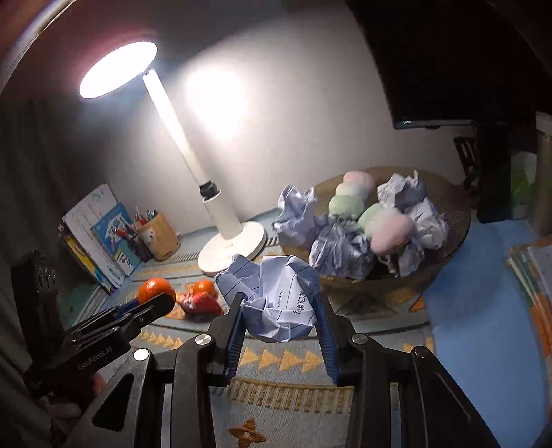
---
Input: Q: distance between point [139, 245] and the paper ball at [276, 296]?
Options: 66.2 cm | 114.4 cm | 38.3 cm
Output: 66.2 cm
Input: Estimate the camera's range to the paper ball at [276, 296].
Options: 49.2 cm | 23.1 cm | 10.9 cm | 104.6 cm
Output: 10.9 cm
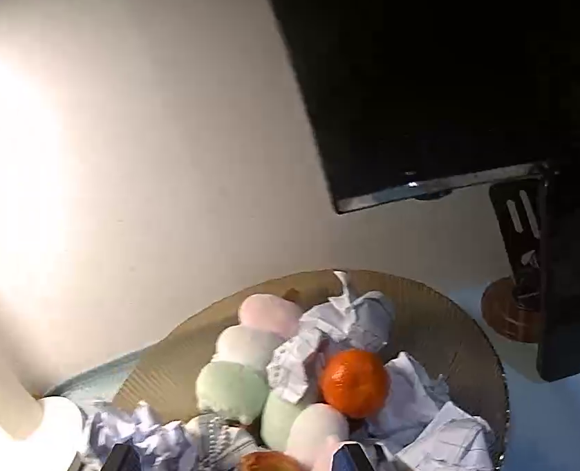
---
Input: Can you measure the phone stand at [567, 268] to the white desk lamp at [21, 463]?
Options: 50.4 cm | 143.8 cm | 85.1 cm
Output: 50.4 cm
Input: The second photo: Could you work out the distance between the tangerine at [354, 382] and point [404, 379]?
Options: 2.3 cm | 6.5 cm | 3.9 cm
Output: 3.9 cm
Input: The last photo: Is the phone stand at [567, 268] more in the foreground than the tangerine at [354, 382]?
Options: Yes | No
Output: No
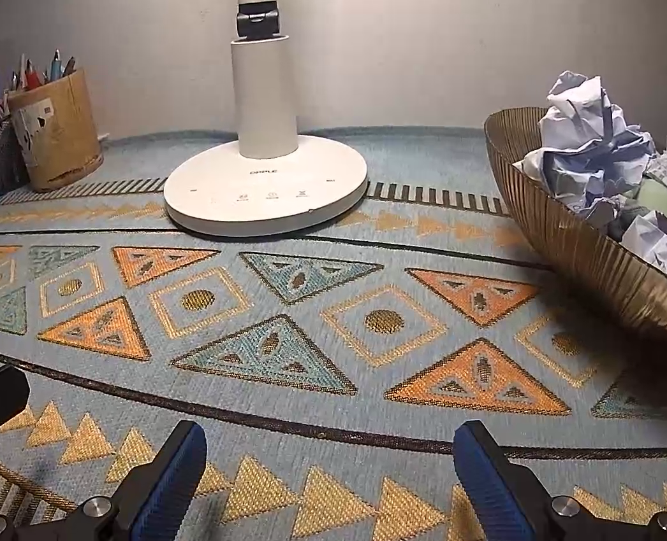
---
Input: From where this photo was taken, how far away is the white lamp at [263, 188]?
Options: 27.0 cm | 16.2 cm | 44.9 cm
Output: 27.0 cm
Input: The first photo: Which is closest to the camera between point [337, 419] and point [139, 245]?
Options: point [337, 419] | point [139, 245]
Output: point [337, 419]
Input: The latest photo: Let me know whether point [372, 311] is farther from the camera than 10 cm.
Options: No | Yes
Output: Yes
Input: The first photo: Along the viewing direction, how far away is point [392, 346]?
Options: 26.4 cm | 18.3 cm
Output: 18.3 cm
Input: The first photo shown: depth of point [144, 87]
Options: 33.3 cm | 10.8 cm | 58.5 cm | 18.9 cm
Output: 33.3 cm
